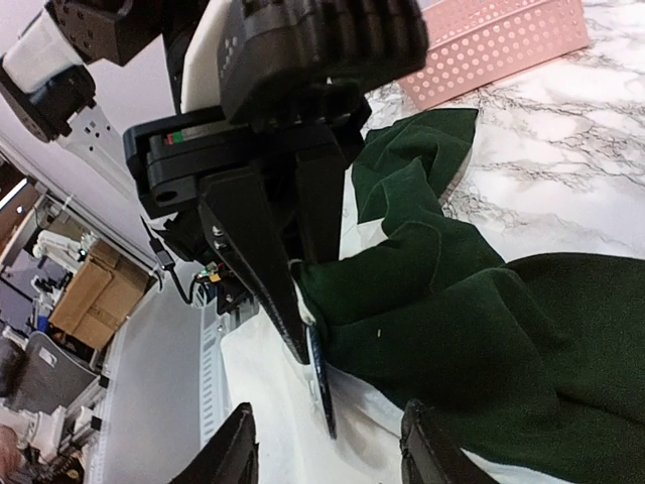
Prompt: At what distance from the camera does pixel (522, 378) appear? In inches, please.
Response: About 5.7in

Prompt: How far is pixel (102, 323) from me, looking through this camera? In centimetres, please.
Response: About 76.3cm

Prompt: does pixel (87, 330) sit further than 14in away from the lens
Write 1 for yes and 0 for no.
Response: 1

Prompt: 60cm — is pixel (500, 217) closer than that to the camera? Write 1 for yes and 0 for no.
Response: 1

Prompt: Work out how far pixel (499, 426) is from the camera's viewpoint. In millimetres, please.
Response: About 145mm

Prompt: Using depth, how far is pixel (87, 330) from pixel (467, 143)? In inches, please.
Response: About 37.7in

